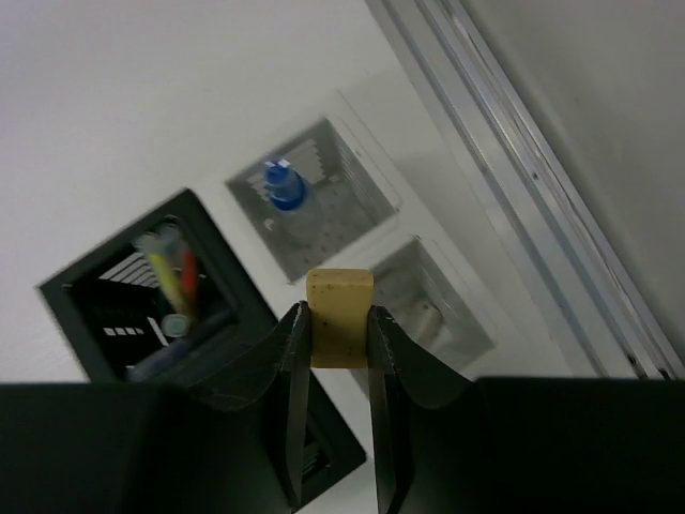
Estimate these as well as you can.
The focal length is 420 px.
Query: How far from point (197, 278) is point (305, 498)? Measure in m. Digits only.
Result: 0.149
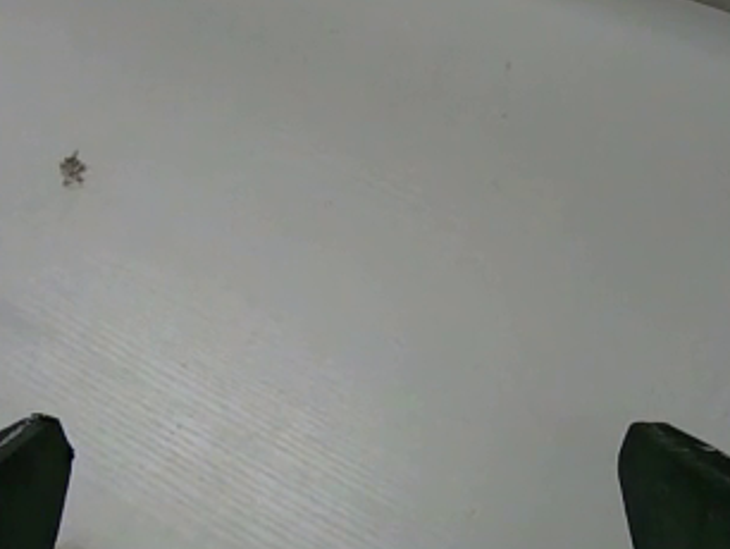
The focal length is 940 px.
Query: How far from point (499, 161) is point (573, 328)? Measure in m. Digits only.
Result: 0.100
